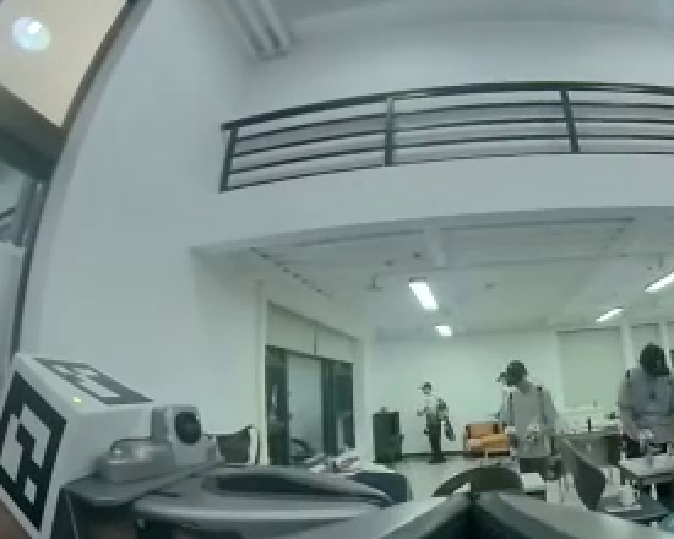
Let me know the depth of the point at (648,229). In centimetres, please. 291.5 cm
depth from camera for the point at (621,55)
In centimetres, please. 291.9 cm
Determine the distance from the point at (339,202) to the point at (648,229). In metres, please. 3.124 m
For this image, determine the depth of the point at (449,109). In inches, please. 123.6 in
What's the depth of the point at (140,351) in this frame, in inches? 110.5 in
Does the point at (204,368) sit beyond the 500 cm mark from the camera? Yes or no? no
